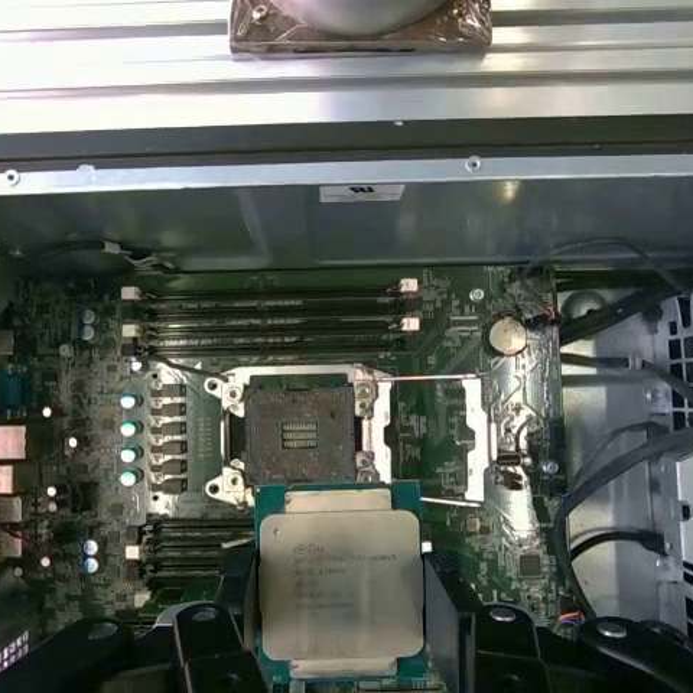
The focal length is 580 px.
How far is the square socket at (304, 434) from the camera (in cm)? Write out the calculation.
True size ≈ 5.9 cm
Endpoints: (245, 436), (355, 434)
Size in pixels = √((355 - 245)² + (436 - 434)²) = 110 px
Distance = focal length × true size / size in pixels = 580 × 5.9 / 110 = 31.1 cm
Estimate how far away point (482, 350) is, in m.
0.313
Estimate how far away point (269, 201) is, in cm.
21.2
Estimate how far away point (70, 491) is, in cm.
30.8
